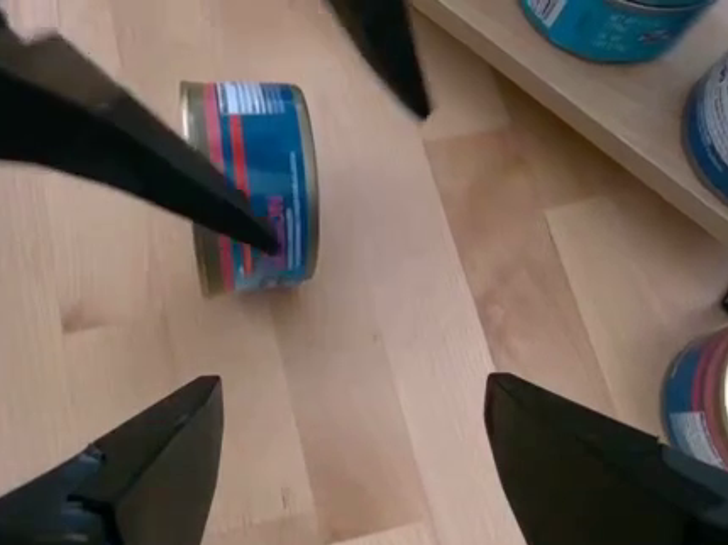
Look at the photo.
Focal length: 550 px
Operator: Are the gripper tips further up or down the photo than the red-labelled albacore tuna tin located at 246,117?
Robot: down
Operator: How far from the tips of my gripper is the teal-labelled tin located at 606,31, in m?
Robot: 0.205 metres
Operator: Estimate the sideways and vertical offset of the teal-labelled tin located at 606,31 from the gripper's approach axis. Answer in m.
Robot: right 0.113 metres; up 0.081 metres
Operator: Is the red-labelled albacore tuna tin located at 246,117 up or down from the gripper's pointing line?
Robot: up
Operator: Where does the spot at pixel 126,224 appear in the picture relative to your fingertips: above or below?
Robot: above
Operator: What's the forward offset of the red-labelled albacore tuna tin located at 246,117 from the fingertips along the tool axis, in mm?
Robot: 89 millimetres
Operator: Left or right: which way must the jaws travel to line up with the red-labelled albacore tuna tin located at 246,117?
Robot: left
